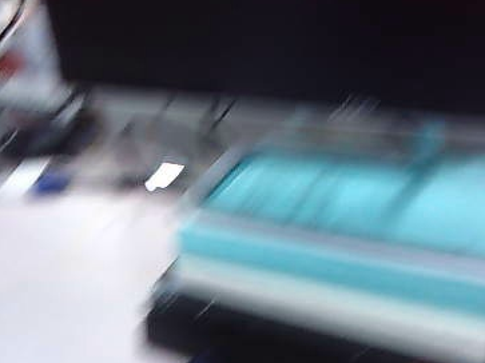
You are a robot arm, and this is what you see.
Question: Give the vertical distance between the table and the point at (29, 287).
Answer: It's 0.000 meters up.

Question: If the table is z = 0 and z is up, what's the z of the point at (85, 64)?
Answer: Its height is 0.203 meters.

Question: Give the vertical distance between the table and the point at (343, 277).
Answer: Its height is 0.084 meters.

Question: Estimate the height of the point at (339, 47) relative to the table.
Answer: Its height is 0.227 meters.

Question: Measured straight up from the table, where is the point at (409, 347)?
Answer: It's 0.047 meters up.

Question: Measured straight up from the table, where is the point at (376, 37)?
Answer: It's 0.234 meters up.

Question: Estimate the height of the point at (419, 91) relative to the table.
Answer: Its height is 0.200 meters.

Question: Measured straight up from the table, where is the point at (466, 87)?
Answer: It's 0.205 meters up.

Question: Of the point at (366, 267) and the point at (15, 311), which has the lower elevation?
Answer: The point at (15, 311) is lower.

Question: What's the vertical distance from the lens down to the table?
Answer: It's 0.360 meters up.

